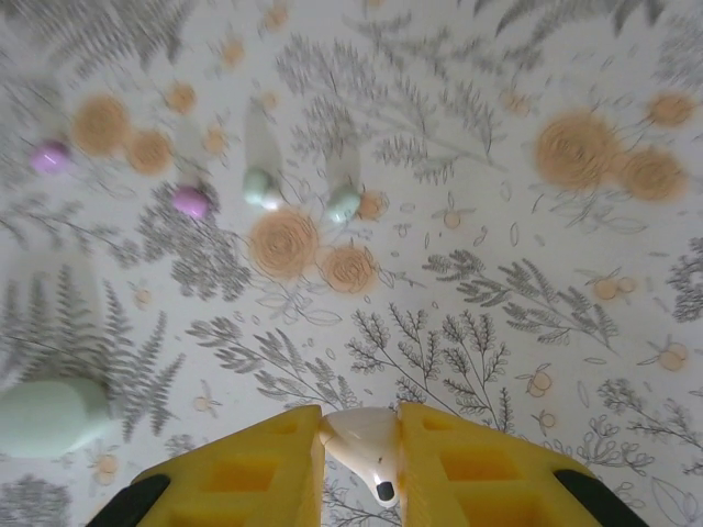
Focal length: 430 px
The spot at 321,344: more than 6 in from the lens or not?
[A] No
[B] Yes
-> B
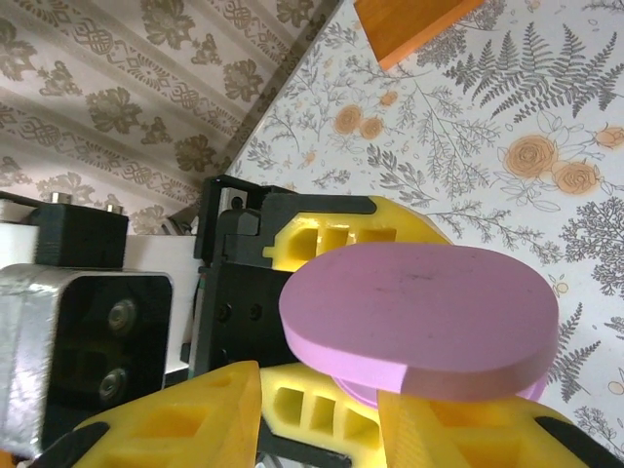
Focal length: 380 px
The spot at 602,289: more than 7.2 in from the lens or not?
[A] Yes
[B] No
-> A
